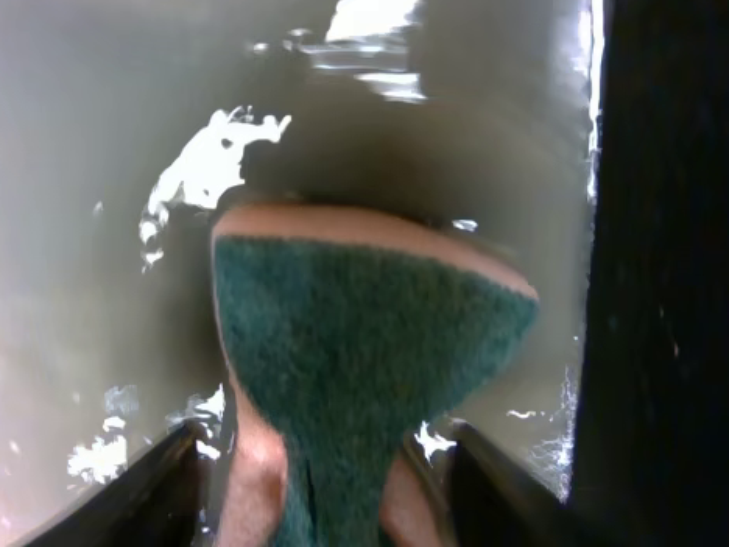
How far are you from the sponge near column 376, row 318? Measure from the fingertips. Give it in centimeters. 3.1
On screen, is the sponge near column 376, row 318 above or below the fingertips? above
